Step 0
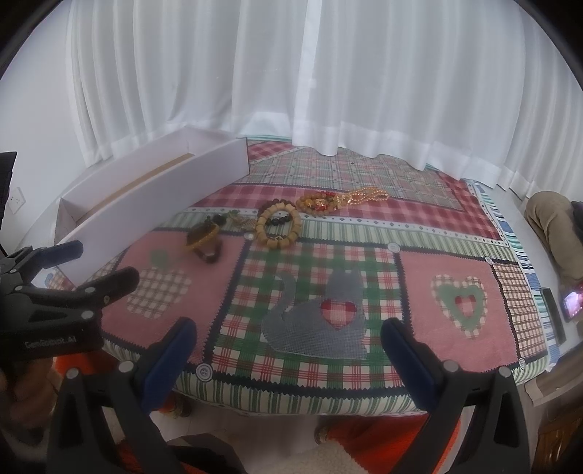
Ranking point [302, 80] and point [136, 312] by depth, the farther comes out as point [302, 80].
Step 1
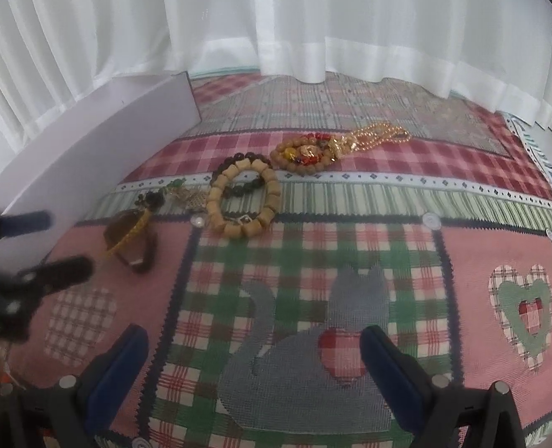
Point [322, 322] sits 7.3 inches from the camera.
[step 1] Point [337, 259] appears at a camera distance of 8.6 inches.
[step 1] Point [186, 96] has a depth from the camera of 13.7 inches.
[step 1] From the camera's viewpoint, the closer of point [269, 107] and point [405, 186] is point [405, 186].
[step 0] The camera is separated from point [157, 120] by 25.6 inches.
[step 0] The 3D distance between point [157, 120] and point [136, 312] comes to 30.3 inches.
